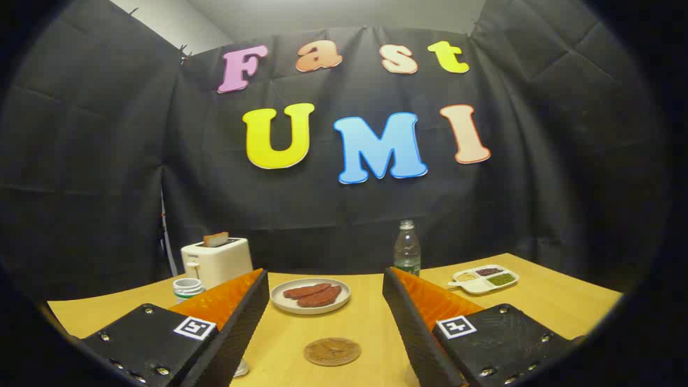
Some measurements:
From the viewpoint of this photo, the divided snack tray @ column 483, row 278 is 19.2 in away.
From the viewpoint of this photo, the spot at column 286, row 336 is 13.3 in away.
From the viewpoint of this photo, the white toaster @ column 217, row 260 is 18.3 in away.
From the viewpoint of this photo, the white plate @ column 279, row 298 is 19.0 in away.
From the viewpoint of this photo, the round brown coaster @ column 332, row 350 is 11.6 in away.
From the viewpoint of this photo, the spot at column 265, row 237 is 33.2 in away.
